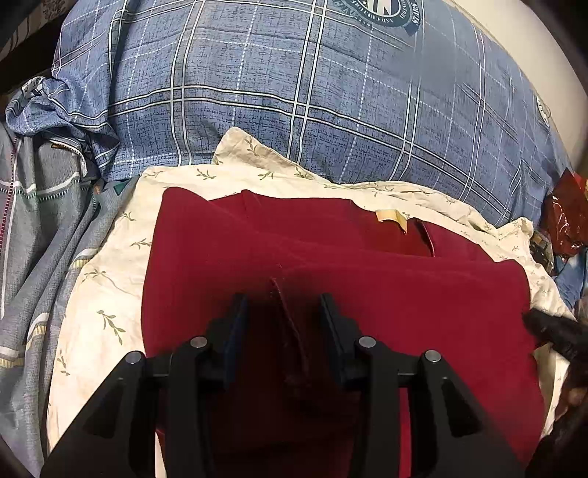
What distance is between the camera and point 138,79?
188 millimetres

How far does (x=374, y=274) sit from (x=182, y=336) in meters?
0.12

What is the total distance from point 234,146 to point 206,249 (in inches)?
5.96

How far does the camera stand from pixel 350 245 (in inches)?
7.20

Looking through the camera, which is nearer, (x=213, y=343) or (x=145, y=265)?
(x=213, y=343)

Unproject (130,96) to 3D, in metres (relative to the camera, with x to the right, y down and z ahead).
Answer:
(-0.194, -0.184, 0.195)

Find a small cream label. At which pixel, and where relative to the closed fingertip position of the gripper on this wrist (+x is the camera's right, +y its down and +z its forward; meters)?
(391, 217), offset (0.115, -0.060, 0.091)

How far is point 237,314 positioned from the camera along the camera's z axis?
0.308 feet

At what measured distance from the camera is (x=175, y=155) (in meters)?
0.25

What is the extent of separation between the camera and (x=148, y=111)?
0.682ft

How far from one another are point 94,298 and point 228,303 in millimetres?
98

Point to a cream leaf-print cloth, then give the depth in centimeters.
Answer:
(99, 287), 11.6 centimeters

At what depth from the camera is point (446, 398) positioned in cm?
4.6

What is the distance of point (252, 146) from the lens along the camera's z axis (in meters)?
0.23

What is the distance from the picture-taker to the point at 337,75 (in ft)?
0.71

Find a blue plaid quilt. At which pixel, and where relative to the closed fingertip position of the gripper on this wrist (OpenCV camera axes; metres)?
[294, 92], offset (0.013, -0.207, 0.091)

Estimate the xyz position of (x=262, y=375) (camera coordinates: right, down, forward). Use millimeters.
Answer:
(-10, 65, 95)

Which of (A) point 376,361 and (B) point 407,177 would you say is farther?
(B) point 407,177

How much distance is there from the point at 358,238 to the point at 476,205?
0.32 m
